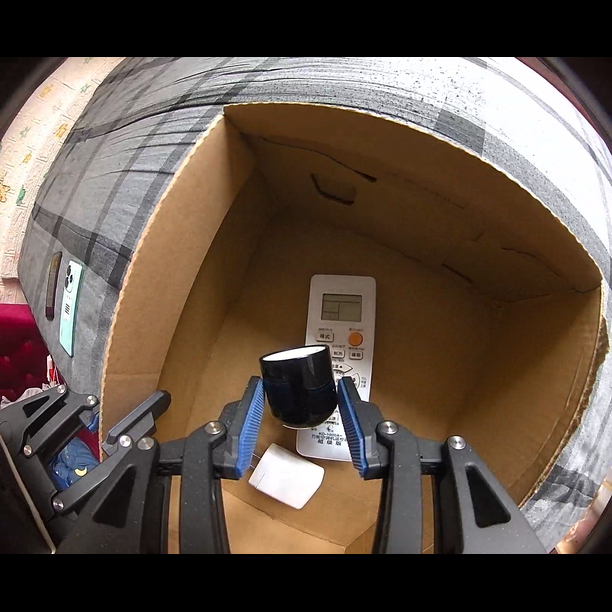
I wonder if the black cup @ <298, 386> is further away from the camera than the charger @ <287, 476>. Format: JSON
{"result": false}

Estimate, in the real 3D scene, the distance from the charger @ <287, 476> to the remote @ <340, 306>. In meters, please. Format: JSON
{"result_m": 0.136}

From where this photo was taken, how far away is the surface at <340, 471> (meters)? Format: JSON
{"result_m": 0.171}

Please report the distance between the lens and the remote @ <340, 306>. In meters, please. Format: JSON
{"result_m": 0.162}

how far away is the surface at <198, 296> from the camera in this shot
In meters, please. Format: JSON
{"result_m": 0.144}

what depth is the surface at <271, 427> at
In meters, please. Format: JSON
{"result_m": 0.185}

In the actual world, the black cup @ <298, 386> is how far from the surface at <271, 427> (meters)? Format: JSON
{"result_m": 0.097}

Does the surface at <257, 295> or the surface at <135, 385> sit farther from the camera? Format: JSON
{"result": "surface at <257, 295>"}

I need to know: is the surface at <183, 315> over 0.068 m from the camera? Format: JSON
{"result": true}

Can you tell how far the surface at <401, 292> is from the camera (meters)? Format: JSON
{"result_m": 0.164}

